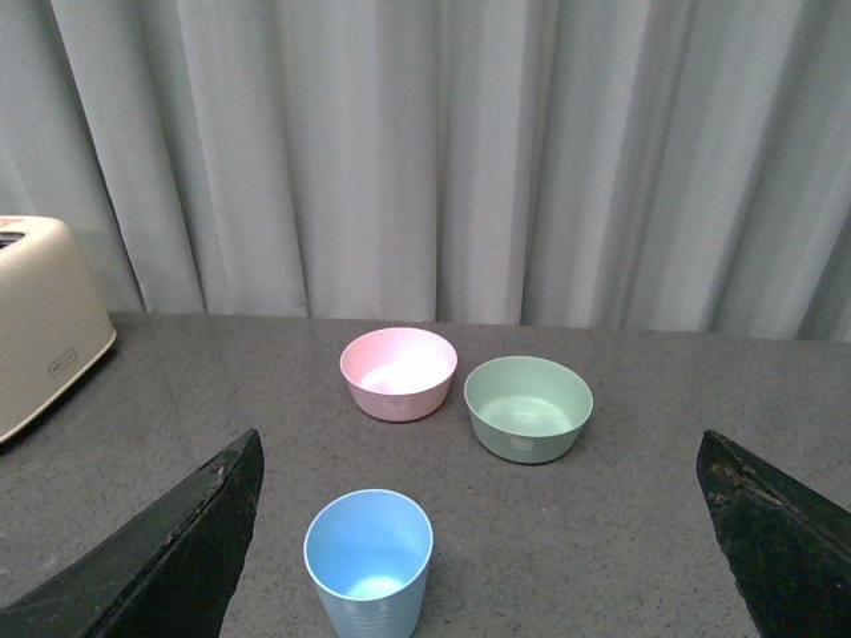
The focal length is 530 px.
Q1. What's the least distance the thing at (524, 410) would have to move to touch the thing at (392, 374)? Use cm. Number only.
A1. 1.6

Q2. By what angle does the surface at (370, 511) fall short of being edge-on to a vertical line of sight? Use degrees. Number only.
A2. 8

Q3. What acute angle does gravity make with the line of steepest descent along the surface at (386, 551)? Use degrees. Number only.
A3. 8

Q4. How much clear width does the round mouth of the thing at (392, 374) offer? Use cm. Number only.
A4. 11.5

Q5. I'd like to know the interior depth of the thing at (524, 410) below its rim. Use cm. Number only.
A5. 4.5

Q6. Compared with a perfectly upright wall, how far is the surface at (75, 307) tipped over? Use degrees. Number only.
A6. 2

